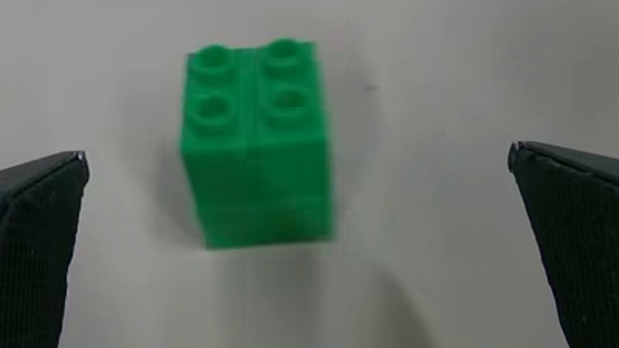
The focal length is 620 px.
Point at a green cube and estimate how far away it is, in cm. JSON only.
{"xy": [255, 143], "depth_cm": 12.6}
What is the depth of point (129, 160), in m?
0.175
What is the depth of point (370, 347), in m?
0.130
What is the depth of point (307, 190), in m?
0.135
